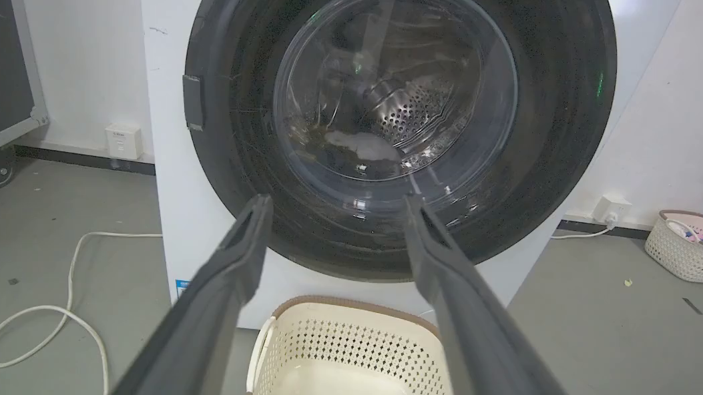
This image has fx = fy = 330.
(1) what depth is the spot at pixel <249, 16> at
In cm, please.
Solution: Around 34.4cm.
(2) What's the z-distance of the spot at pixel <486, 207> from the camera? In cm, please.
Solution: The spot at pixel <486, 207> sits about 45.6cm away.
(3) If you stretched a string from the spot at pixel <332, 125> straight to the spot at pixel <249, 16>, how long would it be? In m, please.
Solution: Around 0.170m.
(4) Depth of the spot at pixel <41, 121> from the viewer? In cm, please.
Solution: Close to 93.5cm.
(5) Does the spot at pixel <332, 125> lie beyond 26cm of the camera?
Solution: yes
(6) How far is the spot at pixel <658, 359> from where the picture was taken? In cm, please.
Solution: Approximately 78.4cm.
